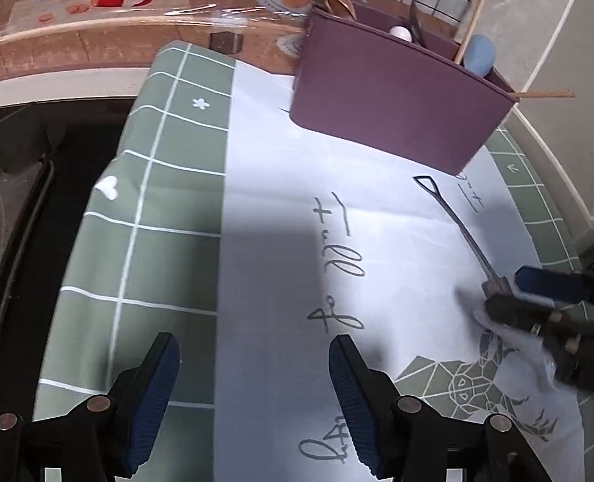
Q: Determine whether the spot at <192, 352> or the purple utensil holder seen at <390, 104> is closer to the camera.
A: The spot at <192, 352>
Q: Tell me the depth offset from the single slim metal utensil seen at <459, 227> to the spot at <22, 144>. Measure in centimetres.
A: -10.5cm
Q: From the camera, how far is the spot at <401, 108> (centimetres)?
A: 24.5cm
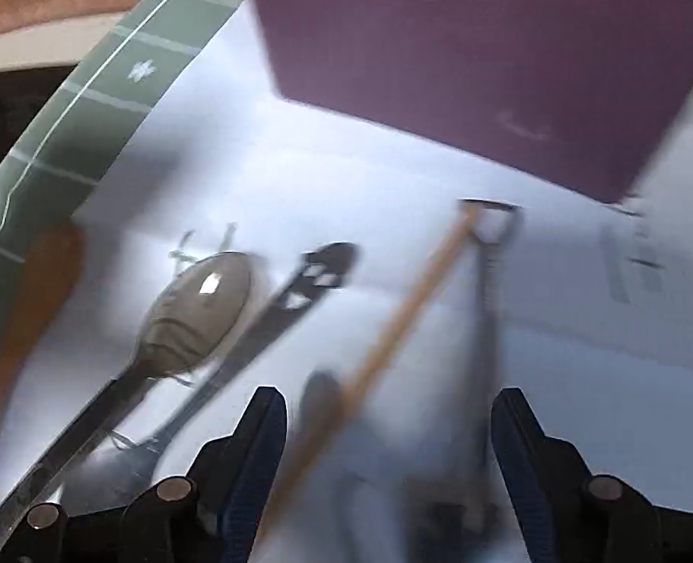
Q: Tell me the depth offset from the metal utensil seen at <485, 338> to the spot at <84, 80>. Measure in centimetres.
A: 6.9cm
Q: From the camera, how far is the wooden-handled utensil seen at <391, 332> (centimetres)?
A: 15.2cm
